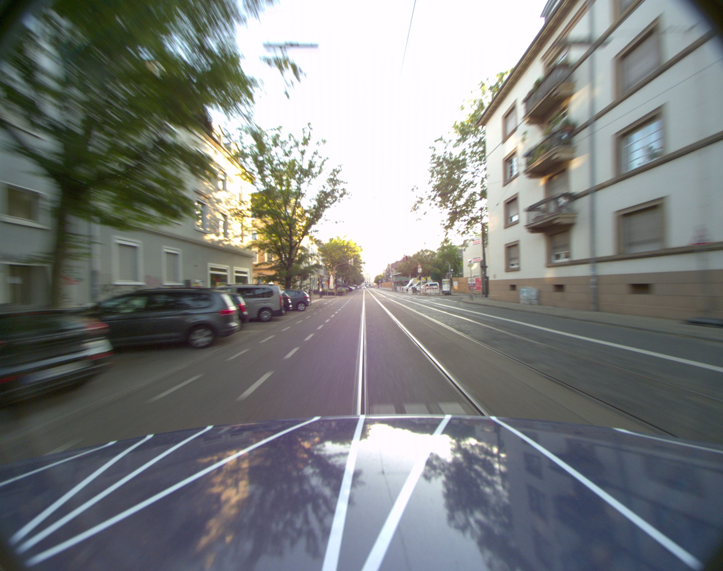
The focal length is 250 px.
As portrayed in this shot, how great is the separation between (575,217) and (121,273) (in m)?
21.3

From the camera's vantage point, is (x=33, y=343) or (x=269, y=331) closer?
(x=33, y=343)

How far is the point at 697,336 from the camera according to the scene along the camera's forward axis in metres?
6.78

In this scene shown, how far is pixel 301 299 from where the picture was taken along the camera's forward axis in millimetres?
17704

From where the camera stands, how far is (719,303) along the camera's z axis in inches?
296

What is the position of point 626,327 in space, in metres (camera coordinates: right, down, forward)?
(8.74, 1.30, 8.43)

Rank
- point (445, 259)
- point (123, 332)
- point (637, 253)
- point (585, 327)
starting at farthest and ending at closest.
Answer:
point (445, 259)
point (637, 253)
point (585, 327)
point (123, 332)

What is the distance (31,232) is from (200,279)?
8405 mm

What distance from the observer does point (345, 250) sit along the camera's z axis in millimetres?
51859

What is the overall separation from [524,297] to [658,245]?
729 centimetres

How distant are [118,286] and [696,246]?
20.7m

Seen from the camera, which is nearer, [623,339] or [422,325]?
[623,339]

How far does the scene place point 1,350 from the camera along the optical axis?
3.02 m

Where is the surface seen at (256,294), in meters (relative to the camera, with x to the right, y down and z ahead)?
(-4.98, 0.29, 11.88)

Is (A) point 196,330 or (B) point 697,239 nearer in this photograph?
(A) point 196,330

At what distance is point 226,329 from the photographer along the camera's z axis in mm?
7218

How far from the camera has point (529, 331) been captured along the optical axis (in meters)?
8.71

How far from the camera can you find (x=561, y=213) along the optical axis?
12.5 m

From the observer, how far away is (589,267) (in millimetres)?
11818

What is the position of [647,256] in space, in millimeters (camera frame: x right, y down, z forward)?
(10426, -1160, 9287)

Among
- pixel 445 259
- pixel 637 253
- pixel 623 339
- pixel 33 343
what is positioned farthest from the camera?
pixel 445 259

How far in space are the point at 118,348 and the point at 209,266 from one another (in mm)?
12579

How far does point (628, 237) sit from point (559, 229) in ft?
11.4
